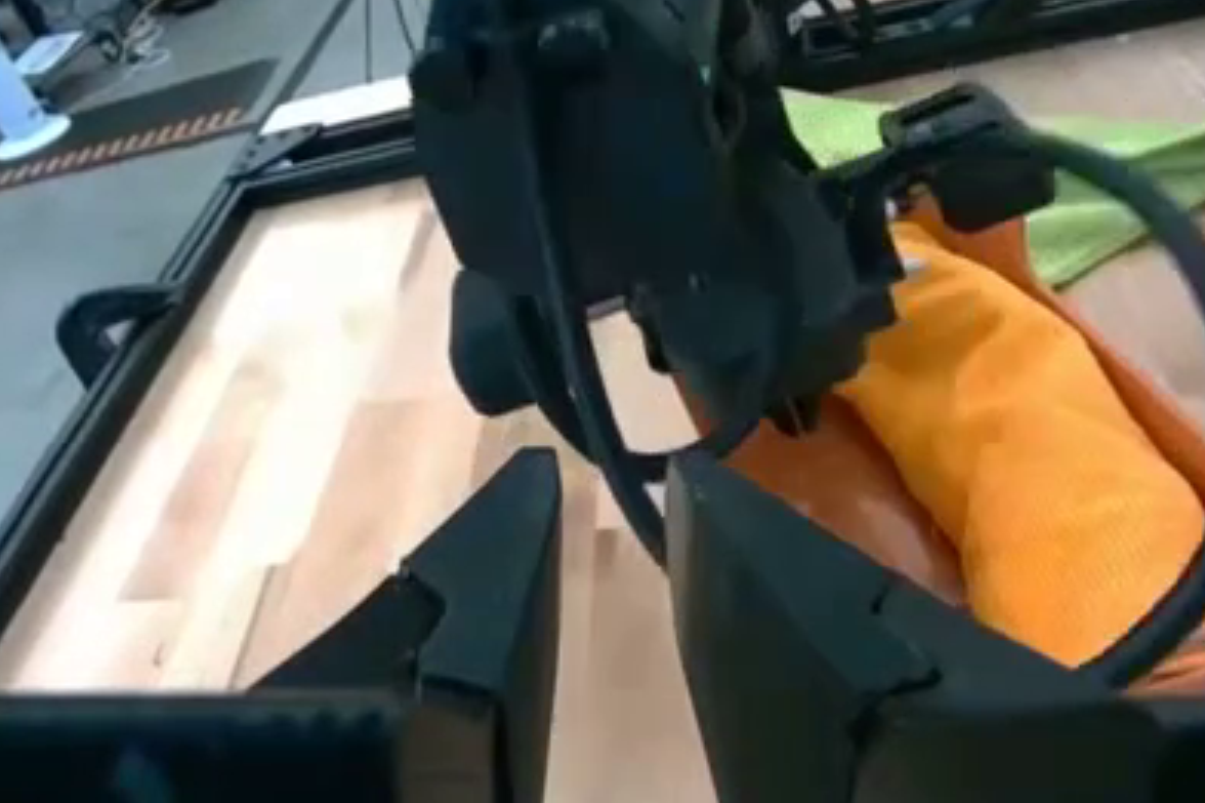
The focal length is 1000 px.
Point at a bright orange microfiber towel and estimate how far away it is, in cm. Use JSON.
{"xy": [1049, 490], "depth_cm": 27.0}
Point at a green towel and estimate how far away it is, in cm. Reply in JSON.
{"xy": [1083, 229], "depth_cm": 43.6}
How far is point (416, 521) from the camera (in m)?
0.428
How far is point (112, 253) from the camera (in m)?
2.790
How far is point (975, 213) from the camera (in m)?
0.275
